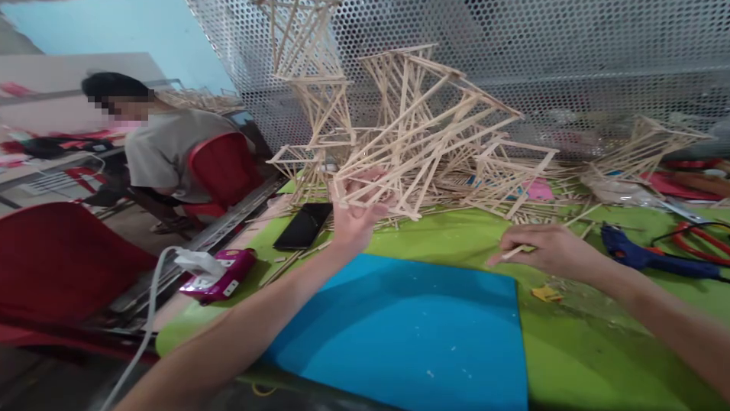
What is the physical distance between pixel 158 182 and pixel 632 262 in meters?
1.57

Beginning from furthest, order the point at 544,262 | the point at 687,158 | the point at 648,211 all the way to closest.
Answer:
1. the point at 687,158
2. the point at 648,211
3. the point at 544,262

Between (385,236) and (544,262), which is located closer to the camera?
(544,262)

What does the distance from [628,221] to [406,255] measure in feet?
1.38

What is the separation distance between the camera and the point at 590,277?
236 mm

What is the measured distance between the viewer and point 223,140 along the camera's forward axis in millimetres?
1314

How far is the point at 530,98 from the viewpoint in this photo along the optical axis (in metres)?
0.60

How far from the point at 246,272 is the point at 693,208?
82.7 cm

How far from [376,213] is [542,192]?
455mm

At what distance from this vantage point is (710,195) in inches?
16.36

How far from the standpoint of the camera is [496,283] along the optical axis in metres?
0.32

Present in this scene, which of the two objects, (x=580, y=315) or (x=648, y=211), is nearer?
(x=580, y=315)

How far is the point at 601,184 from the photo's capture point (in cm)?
48.2

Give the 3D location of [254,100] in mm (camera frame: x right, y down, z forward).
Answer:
(-272, -346, 644)

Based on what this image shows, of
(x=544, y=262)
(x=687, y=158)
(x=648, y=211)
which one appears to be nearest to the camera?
(x=544, y=262)

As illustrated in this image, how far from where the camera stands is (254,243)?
0.48 meters

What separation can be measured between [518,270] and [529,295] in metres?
0.05

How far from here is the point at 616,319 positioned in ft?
0.84

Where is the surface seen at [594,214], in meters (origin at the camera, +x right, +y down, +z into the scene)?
(0.439, 0.023, 0.416)

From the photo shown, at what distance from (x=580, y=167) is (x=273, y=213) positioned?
771mm

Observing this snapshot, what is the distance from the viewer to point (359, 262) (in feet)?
1.30

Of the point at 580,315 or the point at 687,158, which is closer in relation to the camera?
the point at 580,315

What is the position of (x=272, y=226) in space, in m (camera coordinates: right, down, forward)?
(-0.191, 0.060, 0.525)
